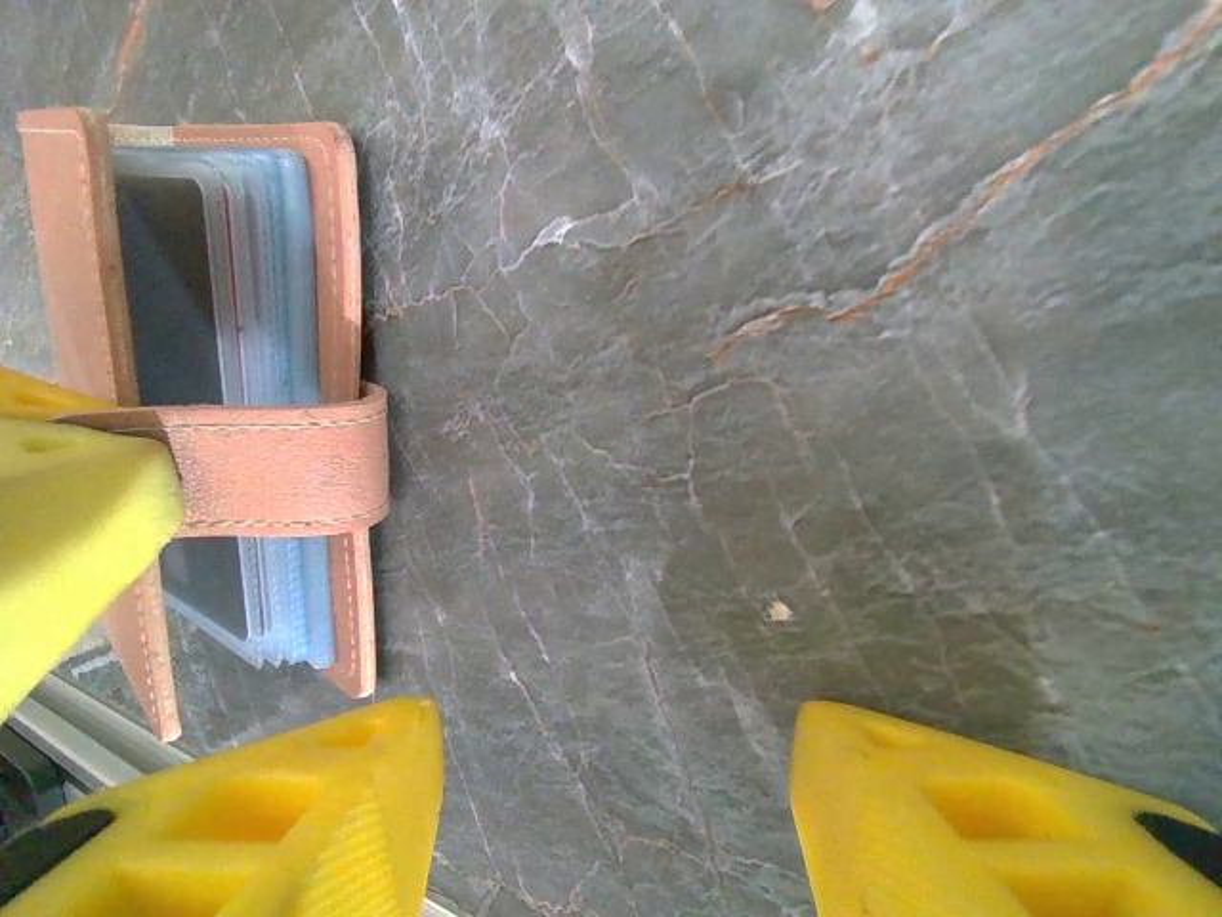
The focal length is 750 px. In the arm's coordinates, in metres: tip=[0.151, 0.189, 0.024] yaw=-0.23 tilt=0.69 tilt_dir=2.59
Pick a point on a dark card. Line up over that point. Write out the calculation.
Dark card: at (165, 266)
Where the gripper would land: (679, 688)
Offset right in the picture ≈ -0.077 m
Offset up in the picture ≈ 0.057 m
Picture right, in the arm's axes = (cos(yaw), sin(yaw)) = (cos(-0.23), sin(-0.23)) = (0.974, -0.228)
Picture up, in the arm's axes = (-sin(yaw), cos(yaw)) = (0.228, 0.974)
Move = offset right × picture right + offset up × picture up = -0.077 × (0.974, -0.228) + 0.057 × (0.228, 0.974) = (-0.062, 0.073) m
Target = tip + move = (0.151, 0.189) + (-0.062, 0.073) = (0.089, 0.262) m
Distance to move = √((-0.062)² + 0.073²) = 0.096 m
Lined up before the move (within 0.02 m)? 0.096 ≥ 0.02, so no
